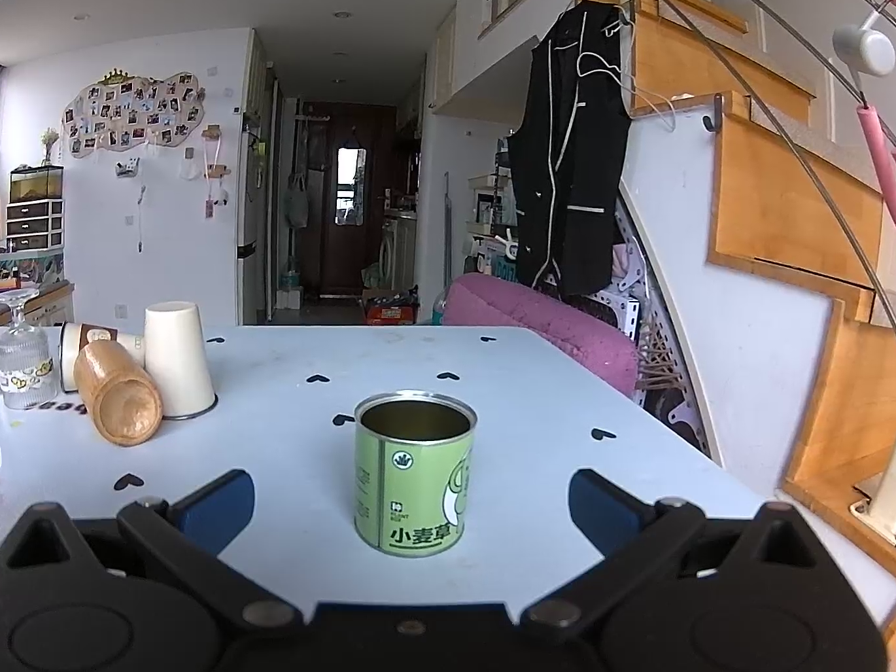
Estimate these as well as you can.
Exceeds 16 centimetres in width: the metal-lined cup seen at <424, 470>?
no
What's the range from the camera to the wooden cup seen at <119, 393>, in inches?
14.2 inches.
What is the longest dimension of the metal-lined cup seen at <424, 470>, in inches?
4.1 inches or so.
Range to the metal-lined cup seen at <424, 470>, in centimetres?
26.3 centimetres or so.
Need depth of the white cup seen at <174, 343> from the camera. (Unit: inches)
It's roughly 16.5 inches from the lens.
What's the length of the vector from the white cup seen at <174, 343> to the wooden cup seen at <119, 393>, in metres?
I get 0.078 metres.
